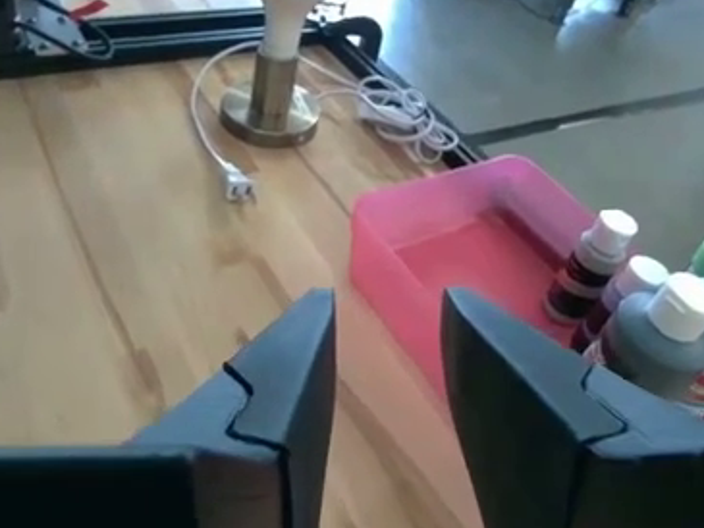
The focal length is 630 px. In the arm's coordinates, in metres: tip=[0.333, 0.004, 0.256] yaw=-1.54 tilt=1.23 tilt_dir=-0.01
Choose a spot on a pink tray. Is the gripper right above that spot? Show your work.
Pink tray: at (471, 259)
Going straight down, the gripper lands: below the image
Error right in the image ~ 0.136 m
Error up in the image ~ 0.310 m
Image right, in the arm's axes = (cos(yaw), sin(yaw)) = (cos(-1.54), sin(-1.54)) = (0.031, -1.000)
Image up, in the arm's axes = (-sin(yaw), cos(yaw)) = (1.000, 0.031)
Move = error right * image right + error up * image up = 0.136 * (0.031, -1.000) + 0.310 * (1.000, 0.031) = (0.314, -0.126) m
Goal = tip + move = (0.333, 0.004) + (0.314, -0.126) = (0.647, -0.122) m
Distance to move = sqrt(0.314**2 + (-0.126)**2) = 0.338 m
Lined up (within 0.02 m)? 0.338 >= 0.02, so no
